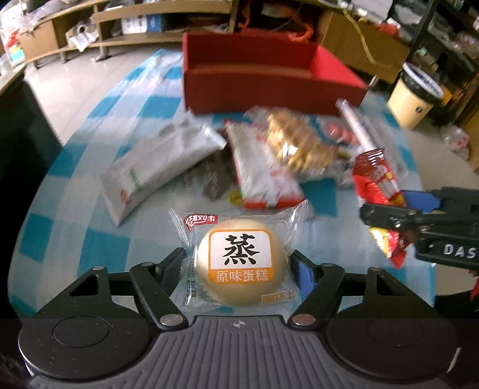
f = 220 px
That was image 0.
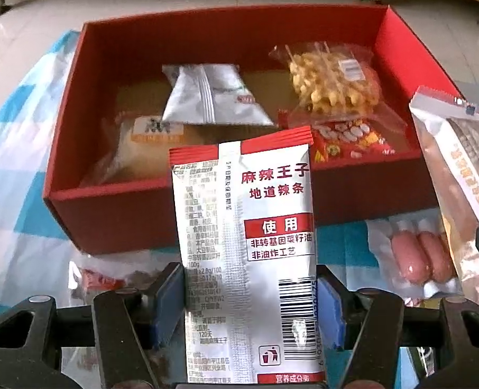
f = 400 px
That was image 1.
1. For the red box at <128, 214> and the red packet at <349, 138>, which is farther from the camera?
The red packet.
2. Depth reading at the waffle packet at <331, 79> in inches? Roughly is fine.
12 inches.
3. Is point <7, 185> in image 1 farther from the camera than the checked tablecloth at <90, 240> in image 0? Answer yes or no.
Yes.
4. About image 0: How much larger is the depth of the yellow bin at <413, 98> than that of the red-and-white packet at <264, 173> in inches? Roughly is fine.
19 inches.
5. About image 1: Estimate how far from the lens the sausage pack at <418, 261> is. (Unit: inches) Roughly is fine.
9 inches.
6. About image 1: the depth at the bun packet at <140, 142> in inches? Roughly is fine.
10 inches.
